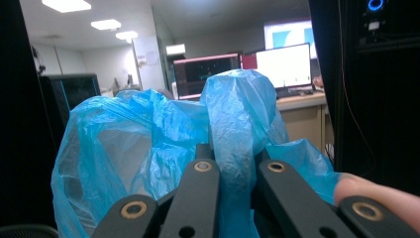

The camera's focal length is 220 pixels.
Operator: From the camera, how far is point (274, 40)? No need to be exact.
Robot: Close to 459 centimeters.
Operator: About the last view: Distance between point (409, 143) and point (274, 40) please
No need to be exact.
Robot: roughly 395 centimeters
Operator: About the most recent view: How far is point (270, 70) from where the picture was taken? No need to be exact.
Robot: Its depth is about 197 centimeters.
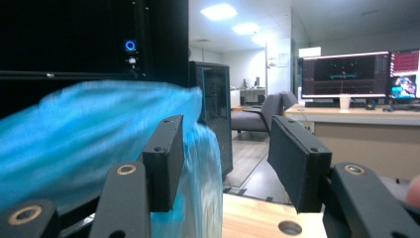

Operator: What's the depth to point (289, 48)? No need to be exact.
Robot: About 454 centimeters from the camera.
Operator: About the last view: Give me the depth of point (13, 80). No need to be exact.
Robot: Point (13, 80) sits about 99 centimeters away.
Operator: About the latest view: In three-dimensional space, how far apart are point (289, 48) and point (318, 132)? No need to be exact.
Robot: Roughly 355 centimeters in a straight line.
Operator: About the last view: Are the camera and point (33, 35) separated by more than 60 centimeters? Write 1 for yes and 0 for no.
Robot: 1
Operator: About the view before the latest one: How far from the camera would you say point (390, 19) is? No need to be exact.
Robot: 101 centimeters from the camera.
